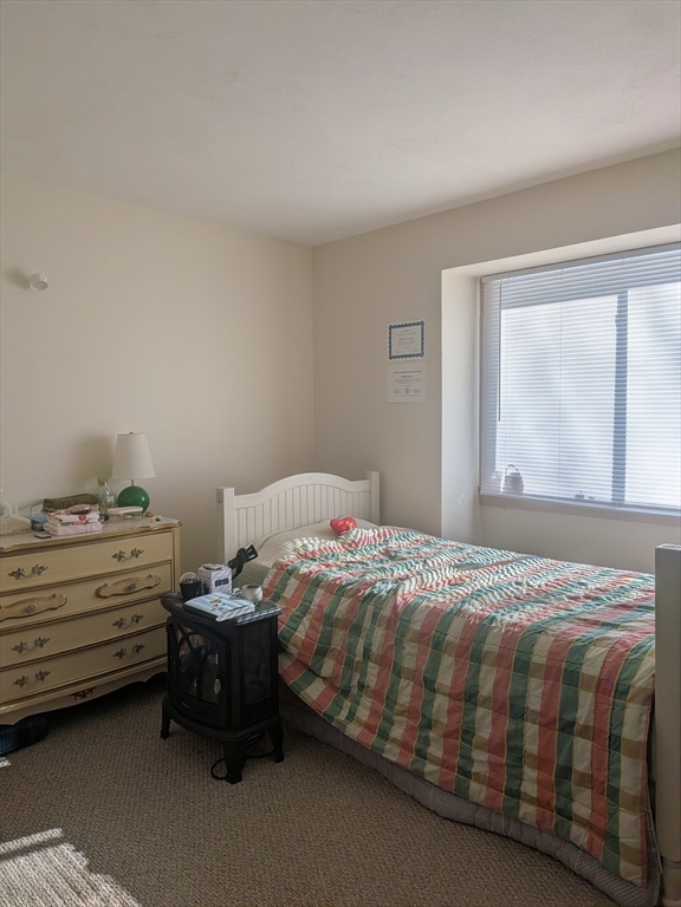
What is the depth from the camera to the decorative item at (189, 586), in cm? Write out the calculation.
Opposite edges: (187, 571), (187, 601)
True size parallel to the image plane ≈ 12.6 cm
Size in pixels = 601 - 571 = 30 px
Focal length ≈ 630 px
Depth = focal length * true size / size in pixels = 630 * 12.6 / 30 = 264.6 cm
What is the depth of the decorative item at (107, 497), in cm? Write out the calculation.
Opposite edges: (100, 478), (107, 515)
True size parallel to the image plane ≈ 17.7 cm
Size in pixels = sqrt((107 - 100)^2 + (515 - 478)^2) = 38 px
Depth = focal length * true size / size in pixels = 630 * 17.7 / 38 = 293.4 cm
